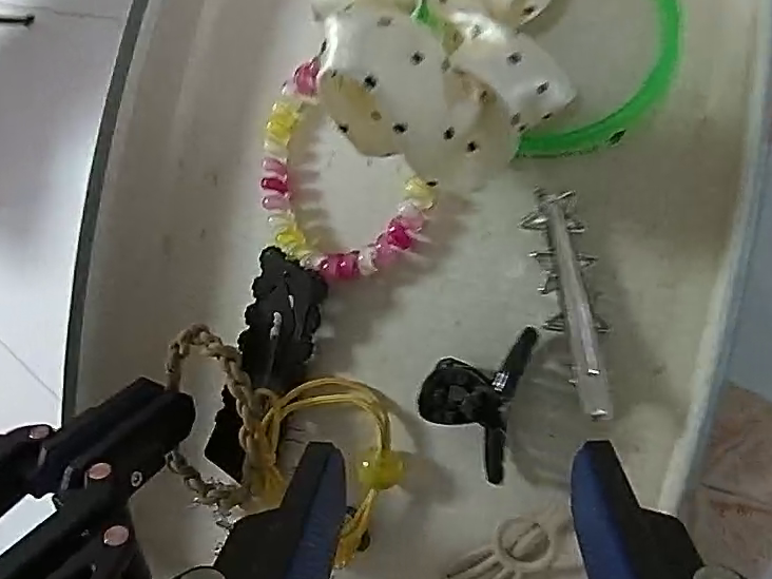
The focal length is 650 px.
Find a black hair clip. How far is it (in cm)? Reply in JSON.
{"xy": [458, 394], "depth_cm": 17.7}
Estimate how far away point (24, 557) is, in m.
0.128
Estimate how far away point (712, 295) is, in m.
0.166
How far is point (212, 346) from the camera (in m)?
0.205
